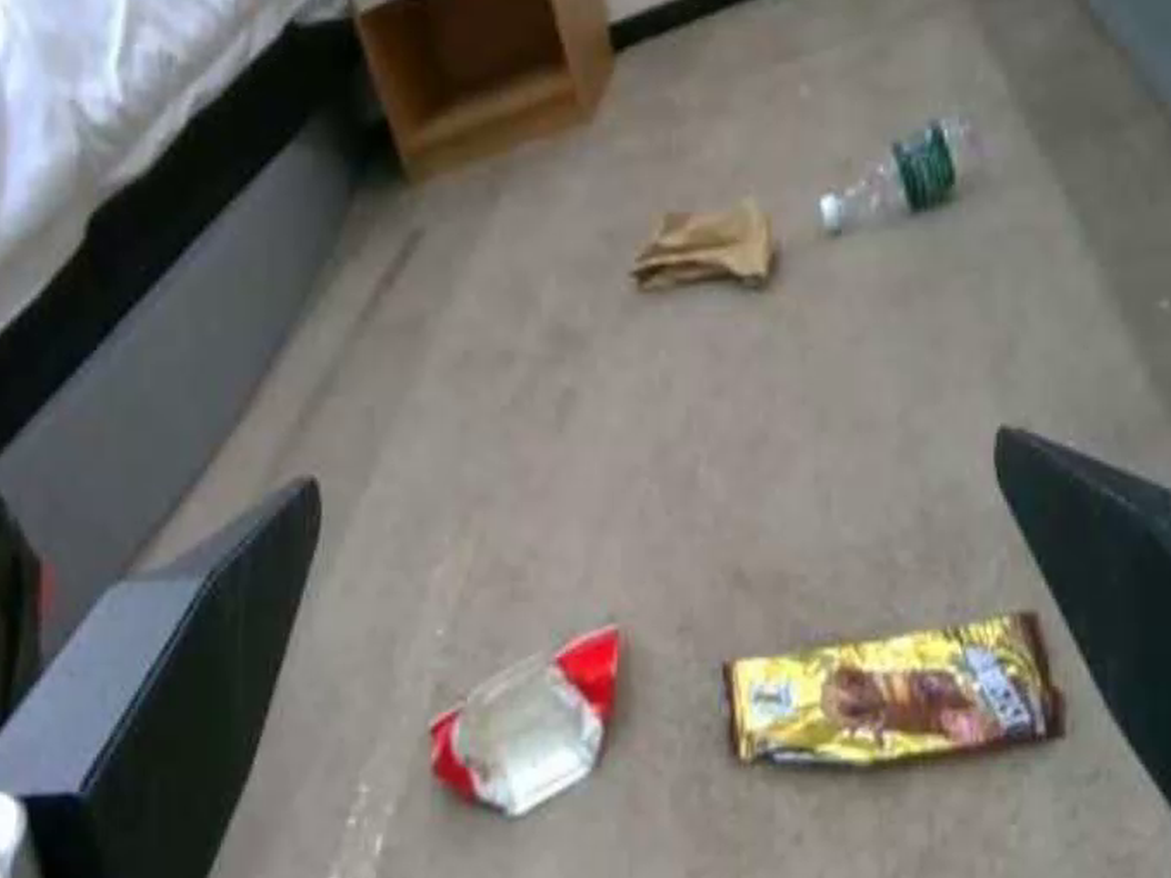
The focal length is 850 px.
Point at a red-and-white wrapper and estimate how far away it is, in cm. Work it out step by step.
Pixel: (526, 733)
Opposite edges: (445, 781), (614, 685)
Size in pixels = √((614 - 445)² + (781 - 685)²) = 194 px
Physical size ≈ 13.8 cm
Distance = focal length · physical size / size in pixels = 850 · 13.8 / 194 = 60.5 cm
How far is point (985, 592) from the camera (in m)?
0.595
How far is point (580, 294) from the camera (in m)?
1.140
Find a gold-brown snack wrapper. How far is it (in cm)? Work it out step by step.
Pixel: (947, 690)
Opposite edges: (732, 723), (1047, 673)
Size in pixels = √((1047 - 732)² + (723 - 673)²) = 319 px
Physical size ≈ 19.8 cm
Distance = focal length · physical size / size in pixels = 850 · 19.8 / 319 = 52.8 cm
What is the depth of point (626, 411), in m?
0.912
